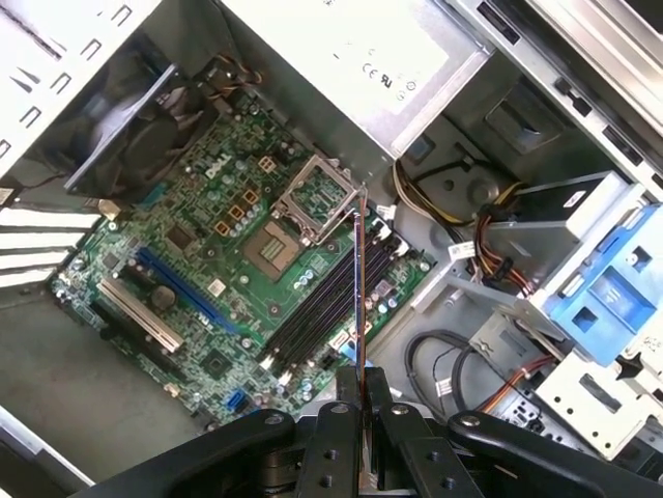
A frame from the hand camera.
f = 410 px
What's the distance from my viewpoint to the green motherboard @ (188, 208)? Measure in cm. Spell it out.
Thirty-six centimetres
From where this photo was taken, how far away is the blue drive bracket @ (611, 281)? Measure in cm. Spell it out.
Twenty-two centimetres
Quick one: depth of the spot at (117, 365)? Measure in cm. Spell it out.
Thirty-five centimetres
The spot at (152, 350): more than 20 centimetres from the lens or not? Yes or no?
Yes
